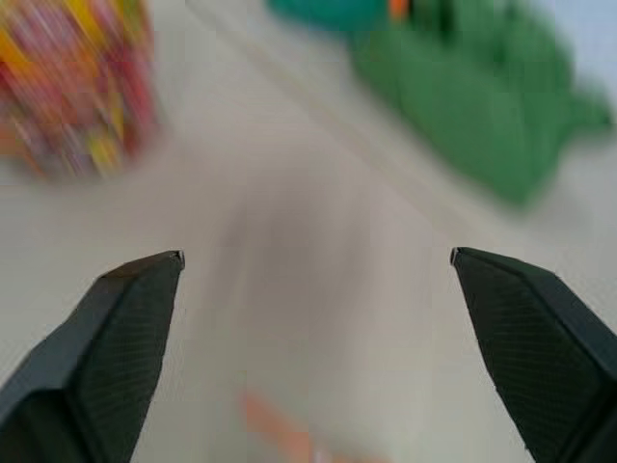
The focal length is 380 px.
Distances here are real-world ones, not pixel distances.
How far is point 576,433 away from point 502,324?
0.076 feet

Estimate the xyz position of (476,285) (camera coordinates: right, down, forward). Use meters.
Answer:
(0.042, 0.013, 0.091)

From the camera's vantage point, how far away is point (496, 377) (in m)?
0.08

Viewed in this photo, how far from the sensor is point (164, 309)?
0.09m

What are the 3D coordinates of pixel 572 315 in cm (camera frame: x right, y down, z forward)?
(4.6, 1.5, 6.4)

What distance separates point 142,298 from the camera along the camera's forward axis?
0.251ft

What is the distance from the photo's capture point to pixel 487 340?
86 millimetres

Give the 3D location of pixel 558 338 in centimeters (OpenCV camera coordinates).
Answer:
(4.3, 1.8, 6.3)

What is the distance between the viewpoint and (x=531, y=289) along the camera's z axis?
0.07 meters

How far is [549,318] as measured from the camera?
0.07 meters

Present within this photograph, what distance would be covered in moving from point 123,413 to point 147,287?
24 mm

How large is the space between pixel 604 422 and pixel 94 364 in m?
0.08

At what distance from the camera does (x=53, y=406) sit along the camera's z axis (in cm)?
5.6

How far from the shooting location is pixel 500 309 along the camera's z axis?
3.15 inches

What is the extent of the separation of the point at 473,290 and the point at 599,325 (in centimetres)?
3.1

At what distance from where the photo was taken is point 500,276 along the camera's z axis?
0.263 feet
